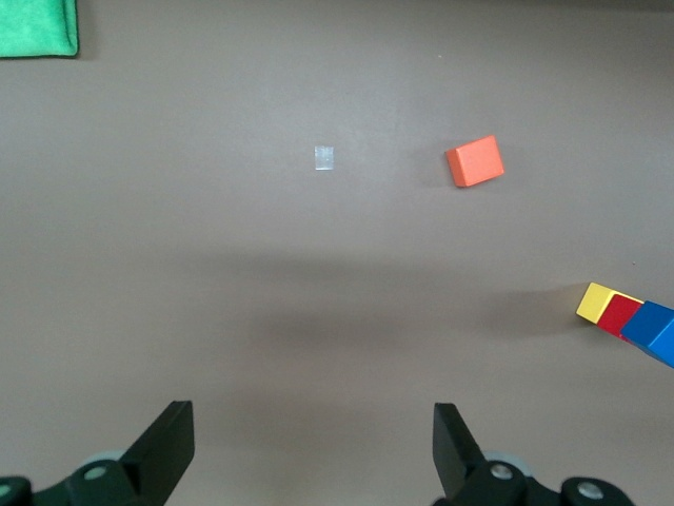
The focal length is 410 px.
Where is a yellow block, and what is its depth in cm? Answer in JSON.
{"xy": [597, 295], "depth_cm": 54.7}
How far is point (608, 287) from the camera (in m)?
0.57
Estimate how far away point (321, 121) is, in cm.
52.6
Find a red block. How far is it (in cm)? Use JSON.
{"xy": [621, 308], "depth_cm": 49.8}
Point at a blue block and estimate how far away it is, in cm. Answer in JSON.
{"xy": [649, 329], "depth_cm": 44.2}
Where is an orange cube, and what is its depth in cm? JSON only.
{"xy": [476, 162], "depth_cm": 49.7}
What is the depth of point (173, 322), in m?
0.57
